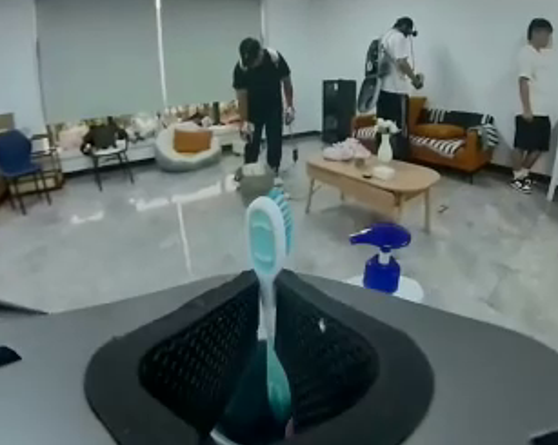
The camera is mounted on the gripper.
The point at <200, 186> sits 283 centimetres from the camera.
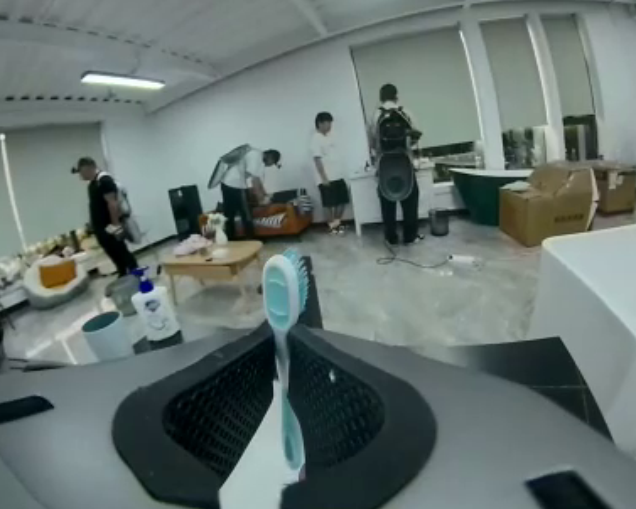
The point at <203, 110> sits 353 centimetres from the camera.
